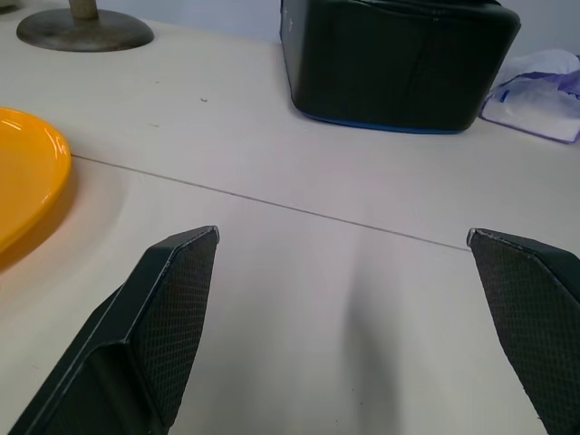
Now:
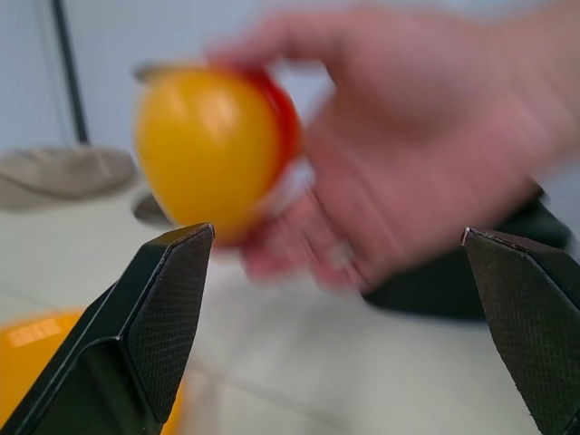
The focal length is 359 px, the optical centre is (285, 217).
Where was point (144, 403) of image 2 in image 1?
on the gripper
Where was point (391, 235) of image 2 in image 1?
out of view
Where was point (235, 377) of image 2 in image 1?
[137, 181]
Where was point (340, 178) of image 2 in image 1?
out of view
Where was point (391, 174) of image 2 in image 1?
out of view
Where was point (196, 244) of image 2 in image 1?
on the gripper
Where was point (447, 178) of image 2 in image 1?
out of view
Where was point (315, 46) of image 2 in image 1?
out of view
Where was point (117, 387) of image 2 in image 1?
on the gripper
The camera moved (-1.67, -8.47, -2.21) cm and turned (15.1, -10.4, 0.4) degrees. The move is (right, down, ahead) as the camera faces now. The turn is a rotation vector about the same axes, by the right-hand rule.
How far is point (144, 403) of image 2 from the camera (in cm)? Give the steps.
In image 1: it moves with the camera, so can't triangulate
Estimated depth ≈ 6.4 cm
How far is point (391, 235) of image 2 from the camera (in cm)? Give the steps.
In image 1: out of view, so can't triangulate
Estimated depth ≈ 15.0 cm
